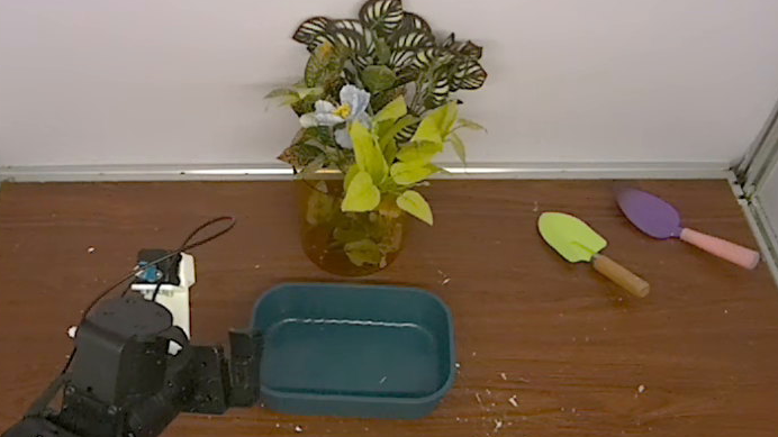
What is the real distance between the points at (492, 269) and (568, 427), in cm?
25.3
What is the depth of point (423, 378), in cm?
101.5
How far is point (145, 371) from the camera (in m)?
0.592
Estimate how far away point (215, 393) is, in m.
0.703
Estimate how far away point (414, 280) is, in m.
1.121
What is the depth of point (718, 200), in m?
1.214
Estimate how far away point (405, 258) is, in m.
1.142
